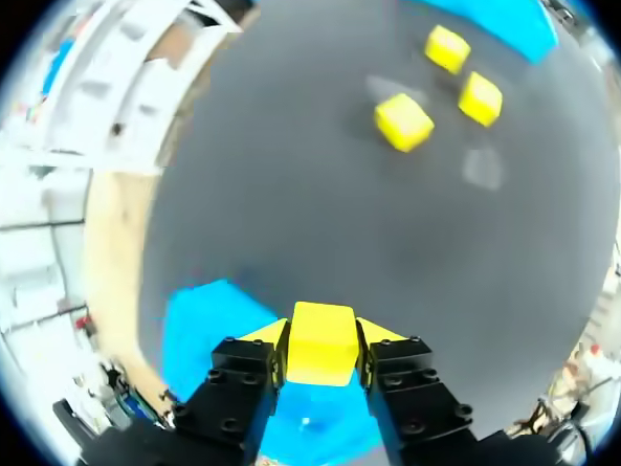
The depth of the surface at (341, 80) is 18.0 centimetres.
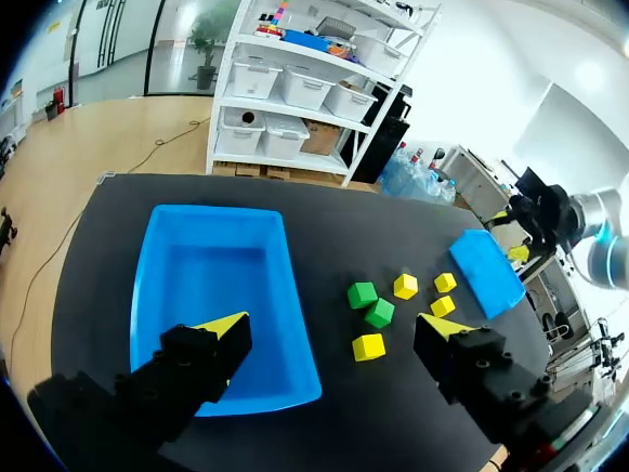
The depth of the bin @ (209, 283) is 26.9 centimetres.
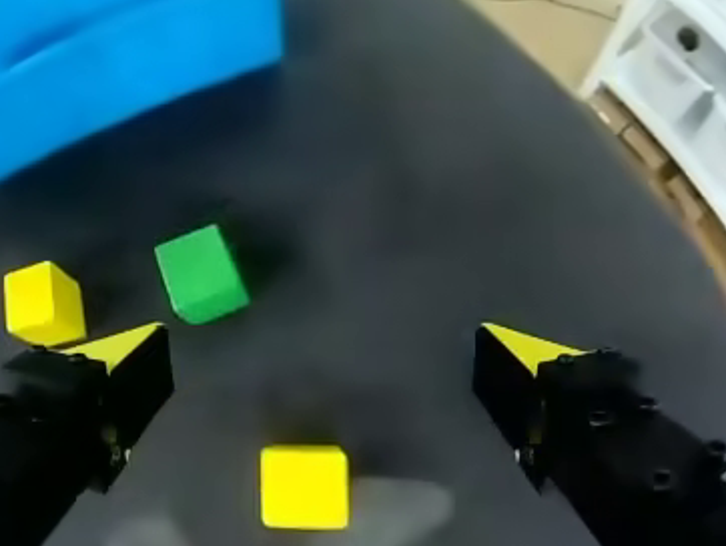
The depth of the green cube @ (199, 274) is 16.1 centimetres.
